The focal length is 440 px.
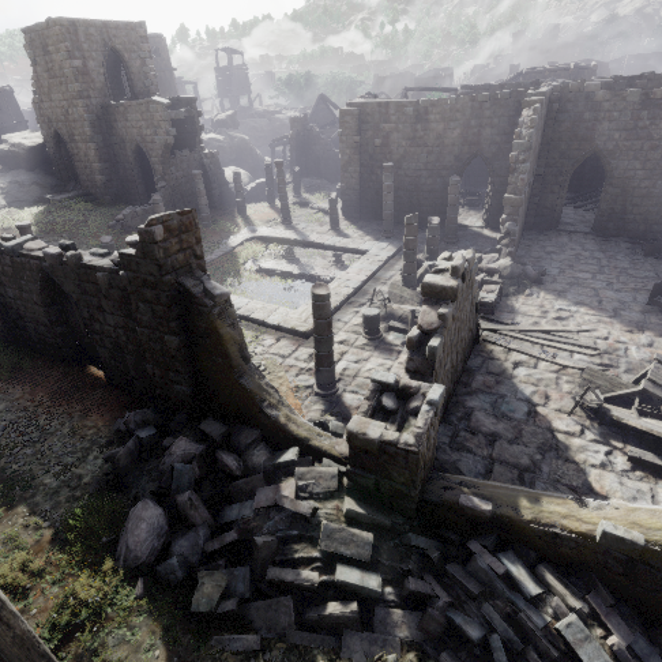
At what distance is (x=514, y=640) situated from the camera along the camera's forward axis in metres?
6.82

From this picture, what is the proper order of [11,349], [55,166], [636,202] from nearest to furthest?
[11,349], [636,202], [55,166]

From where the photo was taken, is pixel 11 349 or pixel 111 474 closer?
pixel 111 474

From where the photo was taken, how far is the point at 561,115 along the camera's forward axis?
68.4 ft

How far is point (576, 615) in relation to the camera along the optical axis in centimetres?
719

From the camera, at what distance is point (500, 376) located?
1320 cm

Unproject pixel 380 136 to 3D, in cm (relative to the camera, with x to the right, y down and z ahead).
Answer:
(285, -1135, 2504)

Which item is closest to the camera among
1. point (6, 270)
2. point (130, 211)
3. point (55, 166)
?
point (6, 270)

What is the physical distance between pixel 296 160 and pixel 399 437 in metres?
34.6

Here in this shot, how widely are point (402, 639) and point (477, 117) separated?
901 inches

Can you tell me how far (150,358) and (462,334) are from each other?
8095 mm

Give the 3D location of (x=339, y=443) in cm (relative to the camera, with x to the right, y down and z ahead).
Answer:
(16, 239, 955)

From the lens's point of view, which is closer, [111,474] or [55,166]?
[111,474]

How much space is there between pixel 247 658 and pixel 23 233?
57.5 feet

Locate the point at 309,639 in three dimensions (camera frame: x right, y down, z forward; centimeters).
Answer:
(-36, 484, 715)

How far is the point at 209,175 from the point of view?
1105 inches

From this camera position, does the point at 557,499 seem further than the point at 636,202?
No

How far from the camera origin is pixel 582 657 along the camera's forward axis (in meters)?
6.67

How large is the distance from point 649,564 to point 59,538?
10.1 metres

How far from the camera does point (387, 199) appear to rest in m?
23.5

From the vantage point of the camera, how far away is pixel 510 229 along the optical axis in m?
18.9

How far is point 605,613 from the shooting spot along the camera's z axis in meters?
7.19

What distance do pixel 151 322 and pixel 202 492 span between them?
3.88 meters
